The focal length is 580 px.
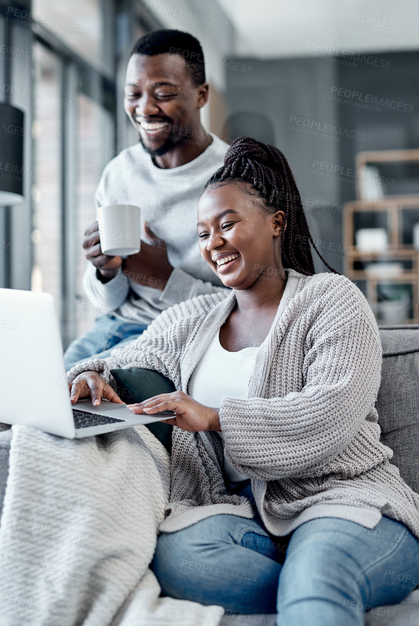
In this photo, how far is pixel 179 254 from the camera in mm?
1836

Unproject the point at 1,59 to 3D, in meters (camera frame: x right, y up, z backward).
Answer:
(-0.95, 1.16, -2.65)

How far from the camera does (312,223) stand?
2.22 m

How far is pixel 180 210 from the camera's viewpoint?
1802mm

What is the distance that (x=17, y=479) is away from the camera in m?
0.88

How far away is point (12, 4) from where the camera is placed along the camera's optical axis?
8.63 feet

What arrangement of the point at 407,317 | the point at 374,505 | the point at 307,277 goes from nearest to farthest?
the point at 374,505
the point at 307,277
the point at 407,317

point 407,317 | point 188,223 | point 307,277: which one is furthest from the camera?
point 407,317

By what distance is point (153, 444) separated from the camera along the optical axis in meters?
1.22

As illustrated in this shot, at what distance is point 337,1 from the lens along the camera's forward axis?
4.12 m

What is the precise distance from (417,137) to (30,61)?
114 inches

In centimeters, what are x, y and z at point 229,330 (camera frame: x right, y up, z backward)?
(5, -4, -134)

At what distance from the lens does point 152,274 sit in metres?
1.75

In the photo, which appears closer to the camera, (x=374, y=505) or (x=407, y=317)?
(x=374, y=505)

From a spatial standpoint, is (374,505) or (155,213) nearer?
(374,505)

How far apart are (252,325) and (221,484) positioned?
35cm

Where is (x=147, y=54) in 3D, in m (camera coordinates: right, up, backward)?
(-0.18, 0.77, -1.72)

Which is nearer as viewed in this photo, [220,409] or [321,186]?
[220,409]

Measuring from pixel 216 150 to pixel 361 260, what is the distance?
2.85 metres

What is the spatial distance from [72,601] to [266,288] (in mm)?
740

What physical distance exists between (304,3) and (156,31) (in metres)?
2.80

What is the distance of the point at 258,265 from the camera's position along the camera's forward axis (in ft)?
4.21

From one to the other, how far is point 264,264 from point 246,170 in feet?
0.73
